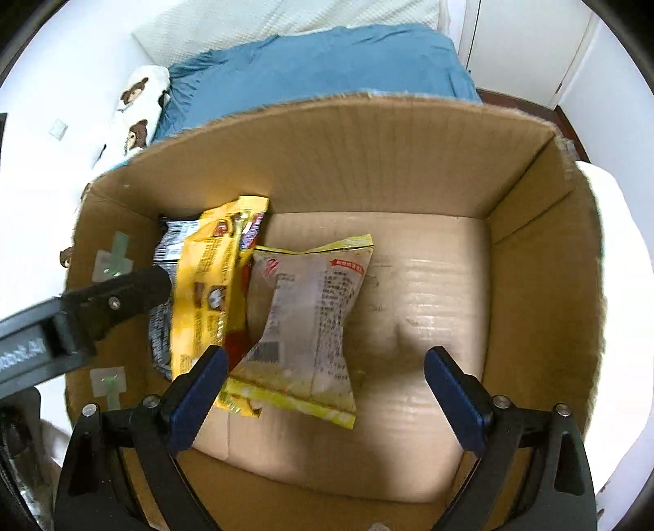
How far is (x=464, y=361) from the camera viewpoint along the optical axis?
0.490 ft

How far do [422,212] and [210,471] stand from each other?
0.278 m

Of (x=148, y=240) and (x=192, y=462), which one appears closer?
(x=192, y=462)

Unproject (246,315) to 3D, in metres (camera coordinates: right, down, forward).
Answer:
(-0.053, 0.027, 0.168)

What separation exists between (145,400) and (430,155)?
0.156 meters

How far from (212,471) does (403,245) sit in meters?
0.250

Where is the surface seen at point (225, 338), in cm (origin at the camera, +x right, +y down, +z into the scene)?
(-6.3, 3.9, 15.1)

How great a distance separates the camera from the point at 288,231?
190mm

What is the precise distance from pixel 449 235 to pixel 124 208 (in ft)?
0.926

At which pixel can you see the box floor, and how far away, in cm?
(429, 294), 16.2 cm

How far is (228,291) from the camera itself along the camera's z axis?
0.153 meters

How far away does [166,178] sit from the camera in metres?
0.142

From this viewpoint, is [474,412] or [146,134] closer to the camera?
[474,412]

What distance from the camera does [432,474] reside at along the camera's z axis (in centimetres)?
13.7

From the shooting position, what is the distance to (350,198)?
0.529 feet

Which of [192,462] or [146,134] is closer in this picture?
[192,462]

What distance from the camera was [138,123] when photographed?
2.273 ft

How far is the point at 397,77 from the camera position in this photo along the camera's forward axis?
0.592 m
